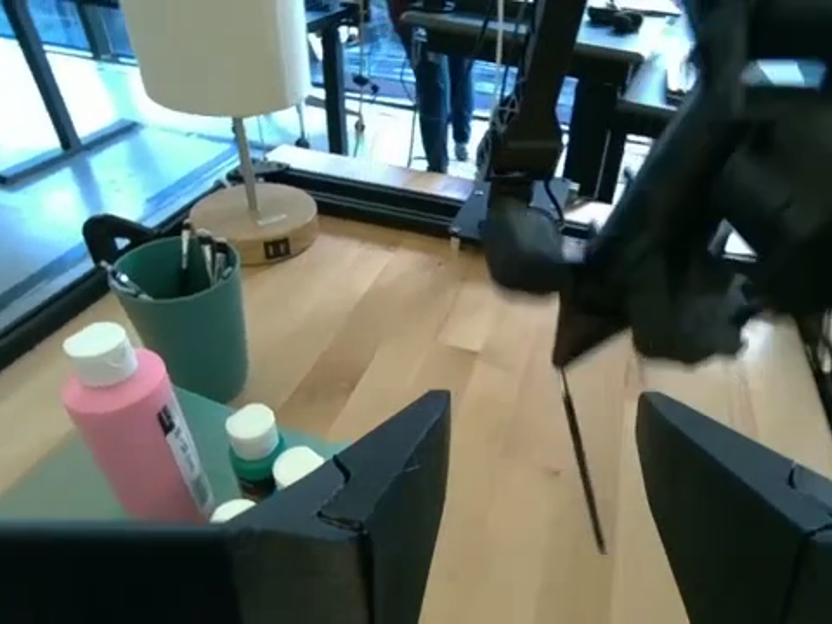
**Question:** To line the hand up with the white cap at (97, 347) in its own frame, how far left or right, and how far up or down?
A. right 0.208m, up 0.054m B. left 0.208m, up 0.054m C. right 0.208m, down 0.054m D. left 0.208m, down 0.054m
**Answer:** D

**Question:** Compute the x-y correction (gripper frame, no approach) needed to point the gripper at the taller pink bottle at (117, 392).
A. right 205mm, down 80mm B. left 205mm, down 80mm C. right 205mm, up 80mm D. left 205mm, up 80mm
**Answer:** B

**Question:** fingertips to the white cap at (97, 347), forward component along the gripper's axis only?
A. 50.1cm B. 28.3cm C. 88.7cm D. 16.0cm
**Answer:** D

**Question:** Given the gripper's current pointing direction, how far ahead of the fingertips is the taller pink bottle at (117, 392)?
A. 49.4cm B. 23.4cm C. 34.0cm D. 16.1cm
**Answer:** D

